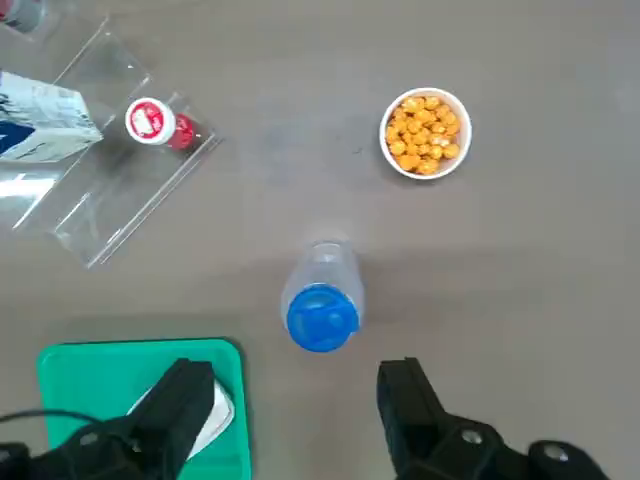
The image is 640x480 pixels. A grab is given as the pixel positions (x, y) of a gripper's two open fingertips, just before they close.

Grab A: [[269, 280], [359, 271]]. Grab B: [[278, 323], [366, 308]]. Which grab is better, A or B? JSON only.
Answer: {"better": "B", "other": "slips"}

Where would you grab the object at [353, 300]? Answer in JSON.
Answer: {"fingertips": [[277, 298], [367, 314]]}

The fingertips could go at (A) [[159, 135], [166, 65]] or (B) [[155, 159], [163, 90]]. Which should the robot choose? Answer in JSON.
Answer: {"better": "B", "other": "finger_hits_object"}

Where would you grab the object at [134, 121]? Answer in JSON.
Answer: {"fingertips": [[152, 153], [169, 97]]}

